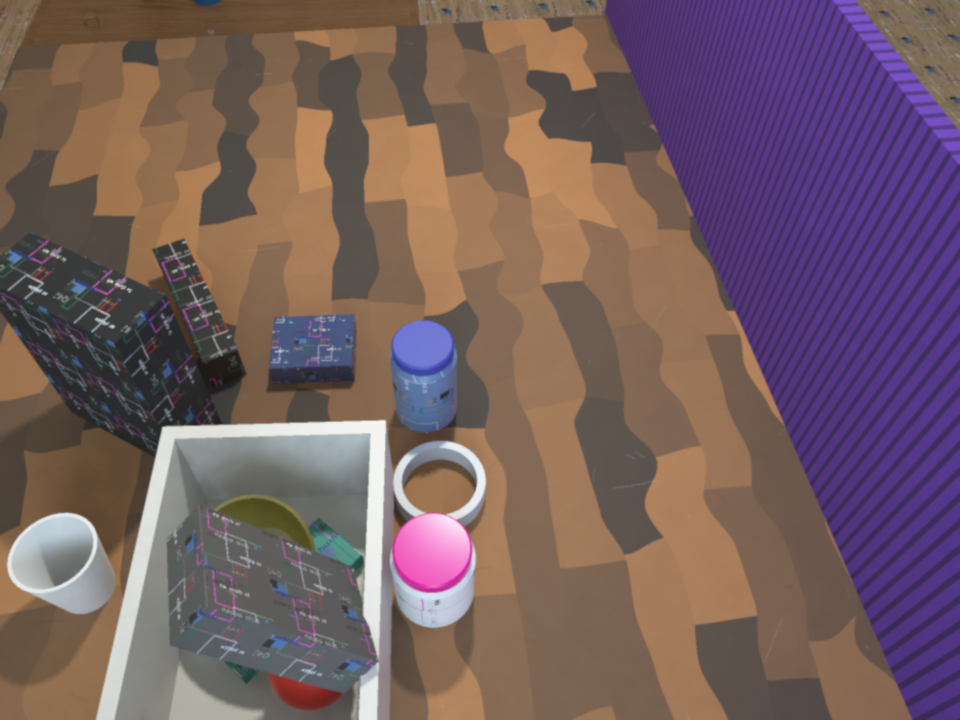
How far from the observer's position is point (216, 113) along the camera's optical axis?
119.2 centimetres

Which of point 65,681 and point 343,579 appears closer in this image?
point 343,579

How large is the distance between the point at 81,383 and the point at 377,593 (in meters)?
0.373

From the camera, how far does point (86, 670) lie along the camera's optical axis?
0.706m

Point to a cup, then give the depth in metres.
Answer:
(60, 561), 0.740 metres

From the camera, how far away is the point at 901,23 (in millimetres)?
2789

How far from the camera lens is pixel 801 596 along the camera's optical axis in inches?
29.91

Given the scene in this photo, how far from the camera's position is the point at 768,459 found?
0.850m

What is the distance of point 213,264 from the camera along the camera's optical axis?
1.005 metres

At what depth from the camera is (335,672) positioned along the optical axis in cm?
58.0

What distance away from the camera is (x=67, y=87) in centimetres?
122.4

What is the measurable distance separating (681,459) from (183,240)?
0.635 metres

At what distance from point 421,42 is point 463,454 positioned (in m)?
0.801

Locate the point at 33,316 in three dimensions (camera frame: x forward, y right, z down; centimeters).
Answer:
(69.8, -39.1, -3.8)

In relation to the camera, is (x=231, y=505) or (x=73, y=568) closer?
(x=231, y=505)

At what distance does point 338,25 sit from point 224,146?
0.504m

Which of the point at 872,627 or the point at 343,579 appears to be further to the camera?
the point at 872,627

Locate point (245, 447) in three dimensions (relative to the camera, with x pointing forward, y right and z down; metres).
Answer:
(0.729, -0.214, 0.080)
